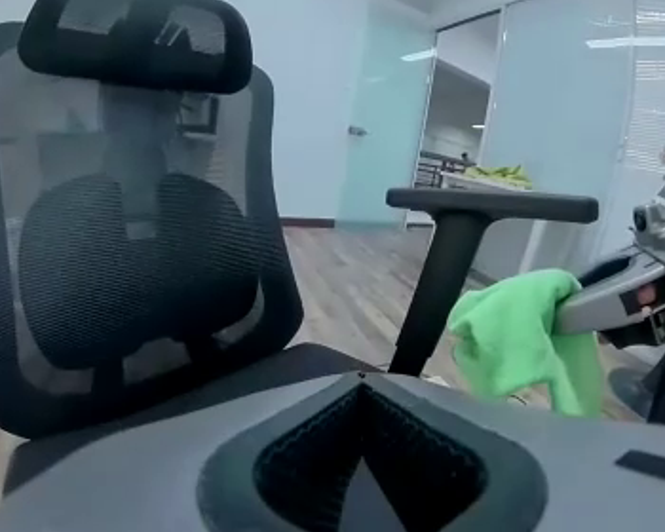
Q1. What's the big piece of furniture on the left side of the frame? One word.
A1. Chair

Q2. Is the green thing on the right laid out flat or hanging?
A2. Hanging, loosely bunched up

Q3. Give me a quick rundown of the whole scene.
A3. It's an office-type room with a wood-look floor and frosted glass panels at the back. A black mesh office chair with a headrest and armrest fills the left and middle, and a robotic gripper on the right is holding a bright green cloth. The dark gripper of the camera's own arm is at the bottom edge.

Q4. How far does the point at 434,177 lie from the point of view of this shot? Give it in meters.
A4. Approximately 3.2 meters.

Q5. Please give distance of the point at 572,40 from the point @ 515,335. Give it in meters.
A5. 2.4 meters

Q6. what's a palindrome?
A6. It's a word or phrase that reads the same forwards and backwards, like "level".

